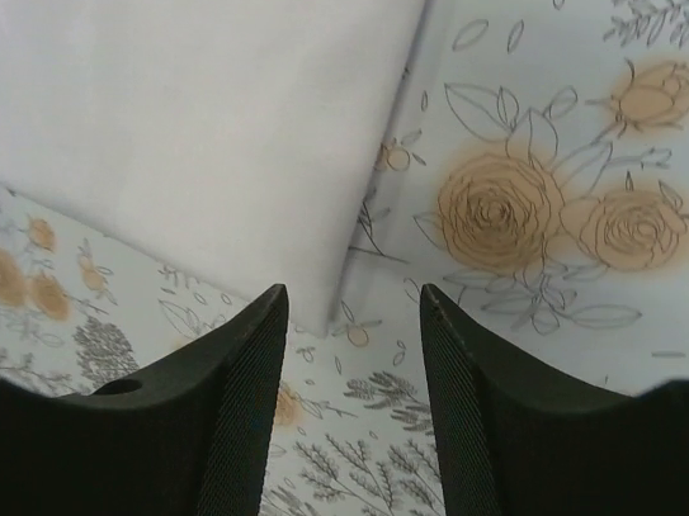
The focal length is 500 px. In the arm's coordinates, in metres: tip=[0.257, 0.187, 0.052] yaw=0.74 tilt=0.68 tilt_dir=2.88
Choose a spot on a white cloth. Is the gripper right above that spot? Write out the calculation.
White cloth: pixel (180, 84)
Going straight down, the gripper lands at: (397, 252)
Error right in the image ≈ -0.093 m
Error up in the image ≈ 0.059 m
Image right, in the arm's axes = (cos(yaw), sin(yaw)) = (cos(0.74), sin(0.74)) = (0.738, 0.674)
Image up, in the arm's axes = (-sin(yaw), cos(yaw)) = (-0.674, 0.738)
Move = error right × image right + error up × image up = -0.093 × (0.738, 0.674) + 0.059 × (-0.674, 0.738) = (-0.108, -0.019) m
Goal = tip + move = (0.257, 0.187) + (-0.108, -0.019) = (0.149, 0.168) m
Distance to move = √((-0.108)² + (-0.019)²) = 0.110 m
Lined up (within 0.02 m)? 0.110 ≥ 0.02, so no
